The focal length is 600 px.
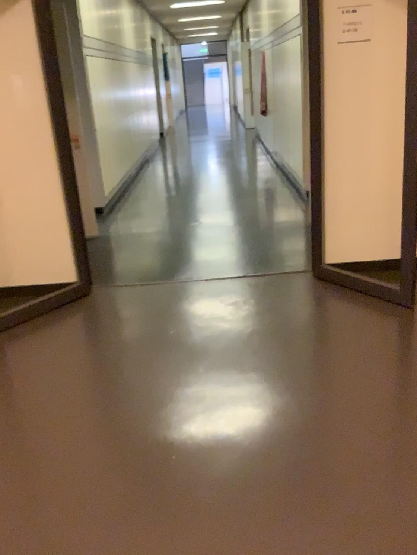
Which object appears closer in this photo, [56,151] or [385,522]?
[385,522]

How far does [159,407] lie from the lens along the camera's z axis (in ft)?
9.19

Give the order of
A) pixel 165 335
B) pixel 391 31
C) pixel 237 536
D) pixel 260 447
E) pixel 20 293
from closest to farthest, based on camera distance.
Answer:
pixel 237 536
pixel 260 447
pixel 165 335
pixel 391 31
pixel 20 293

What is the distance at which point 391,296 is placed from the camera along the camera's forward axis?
12.7 ft

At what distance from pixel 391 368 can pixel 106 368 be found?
148cm

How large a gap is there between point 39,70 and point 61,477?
2.70 metres

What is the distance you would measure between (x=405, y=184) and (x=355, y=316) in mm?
829

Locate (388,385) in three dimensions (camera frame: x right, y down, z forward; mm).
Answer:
(848, 510, 2836)

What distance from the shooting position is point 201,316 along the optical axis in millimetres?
3828

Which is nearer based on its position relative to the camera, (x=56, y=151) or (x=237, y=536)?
(x=237, y=536)

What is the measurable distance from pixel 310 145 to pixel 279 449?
7.54ft

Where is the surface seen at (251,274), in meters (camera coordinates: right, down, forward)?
(0.33, -0.03, 4.52)

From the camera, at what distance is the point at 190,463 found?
237cm

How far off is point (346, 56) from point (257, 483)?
285cm

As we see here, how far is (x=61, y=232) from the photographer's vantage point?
427cm

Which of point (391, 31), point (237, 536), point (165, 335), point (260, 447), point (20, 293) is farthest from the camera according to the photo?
point (20, 293)

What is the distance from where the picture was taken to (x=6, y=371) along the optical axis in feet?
10.7

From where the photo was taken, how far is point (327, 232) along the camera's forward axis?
4295 millimetres

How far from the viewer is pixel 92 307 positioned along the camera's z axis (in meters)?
4.09

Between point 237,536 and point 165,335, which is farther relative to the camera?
point 165,335

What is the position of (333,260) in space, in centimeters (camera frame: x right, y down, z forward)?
(91, -13, 441)

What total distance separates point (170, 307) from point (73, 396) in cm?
120

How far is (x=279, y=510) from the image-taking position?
6.84ft
